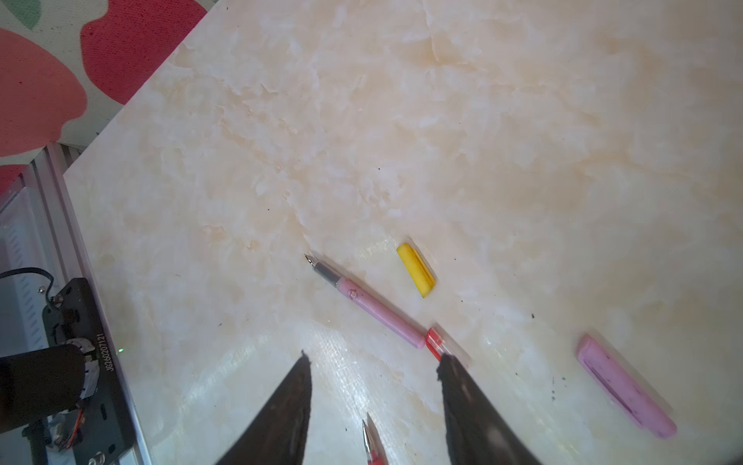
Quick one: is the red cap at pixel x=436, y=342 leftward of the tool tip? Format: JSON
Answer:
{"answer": false}
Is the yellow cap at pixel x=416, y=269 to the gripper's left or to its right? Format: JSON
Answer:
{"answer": "right"}
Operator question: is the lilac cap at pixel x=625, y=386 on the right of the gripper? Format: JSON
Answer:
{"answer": true}
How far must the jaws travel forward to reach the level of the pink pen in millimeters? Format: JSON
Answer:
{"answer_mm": 99}
